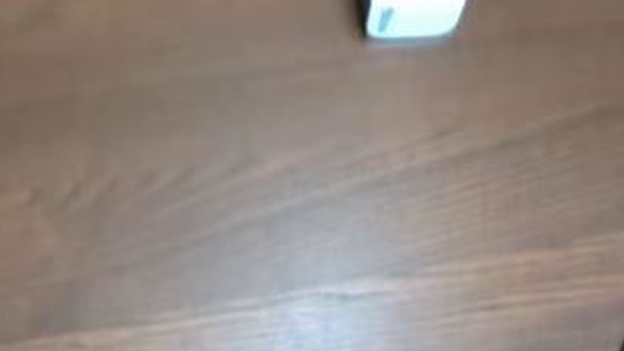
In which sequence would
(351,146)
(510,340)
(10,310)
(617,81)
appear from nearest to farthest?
(10,310), (510,340), (351,146), (617,81)

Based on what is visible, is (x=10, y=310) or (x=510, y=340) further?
(x=510, y=340)

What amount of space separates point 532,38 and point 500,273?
0.25m

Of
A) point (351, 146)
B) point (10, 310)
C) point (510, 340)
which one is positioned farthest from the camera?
point (351, 146)

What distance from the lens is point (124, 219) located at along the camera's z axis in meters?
0.52

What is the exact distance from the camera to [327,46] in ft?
2.02

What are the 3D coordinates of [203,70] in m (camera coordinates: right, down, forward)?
(-0.102, -0.099, 0.588)

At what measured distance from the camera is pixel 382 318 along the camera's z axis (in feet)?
1.68

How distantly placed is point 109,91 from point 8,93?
0.09m

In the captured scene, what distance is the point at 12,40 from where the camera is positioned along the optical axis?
0.58 meters

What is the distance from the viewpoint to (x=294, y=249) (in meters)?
0.53

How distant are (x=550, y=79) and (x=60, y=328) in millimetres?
495

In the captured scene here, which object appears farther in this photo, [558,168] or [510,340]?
[558,168]

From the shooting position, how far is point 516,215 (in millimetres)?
566

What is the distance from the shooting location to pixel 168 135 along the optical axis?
0.56 metres

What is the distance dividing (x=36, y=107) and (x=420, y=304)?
370 mm

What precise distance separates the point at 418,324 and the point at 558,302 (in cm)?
11.9

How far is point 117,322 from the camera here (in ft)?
1.59

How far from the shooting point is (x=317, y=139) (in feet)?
1.88

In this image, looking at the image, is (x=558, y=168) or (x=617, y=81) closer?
(x=558, y=168)

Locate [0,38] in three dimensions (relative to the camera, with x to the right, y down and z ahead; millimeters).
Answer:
(-294, -129, 575)

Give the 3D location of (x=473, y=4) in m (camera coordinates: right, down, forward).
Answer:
(0.164, -0.175, 0.662)

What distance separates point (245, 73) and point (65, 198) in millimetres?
196
